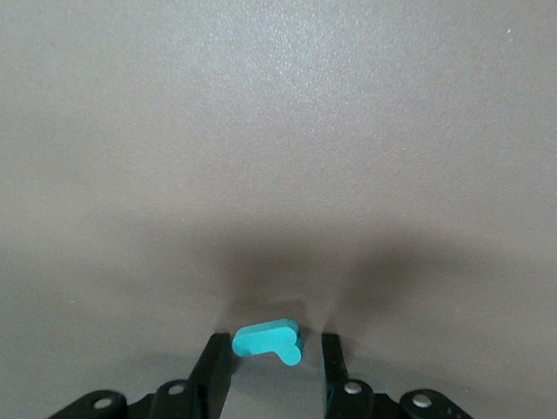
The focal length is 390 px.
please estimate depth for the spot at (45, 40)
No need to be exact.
15 cm
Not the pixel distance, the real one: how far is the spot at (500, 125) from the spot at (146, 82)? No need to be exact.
13 cm
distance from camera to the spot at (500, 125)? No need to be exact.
14 cm
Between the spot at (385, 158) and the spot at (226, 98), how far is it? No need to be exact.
6 cm
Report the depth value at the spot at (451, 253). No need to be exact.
15 cm
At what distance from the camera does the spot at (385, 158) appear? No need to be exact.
14 cm
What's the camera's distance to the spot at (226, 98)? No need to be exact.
14 cm
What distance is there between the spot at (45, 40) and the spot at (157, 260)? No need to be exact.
9 cm
